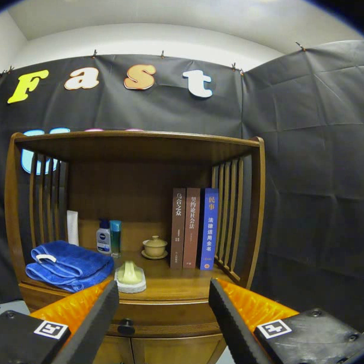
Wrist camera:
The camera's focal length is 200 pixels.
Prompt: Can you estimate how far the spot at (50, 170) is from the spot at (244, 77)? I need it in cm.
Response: 150.8 cm

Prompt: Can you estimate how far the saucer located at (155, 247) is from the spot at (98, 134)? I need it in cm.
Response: 41.0 cm

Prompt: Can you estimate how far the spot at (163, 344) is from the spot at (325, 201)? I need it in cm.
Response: 84.5 cm

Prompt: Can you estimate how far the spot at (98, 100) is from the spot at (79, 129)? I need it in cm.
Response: 24.8 cm

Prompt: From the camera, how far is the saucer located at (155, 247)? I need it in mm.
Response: 567 mm

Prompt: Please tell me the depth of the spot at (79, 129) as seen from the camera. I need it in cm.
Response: 98.4 cm

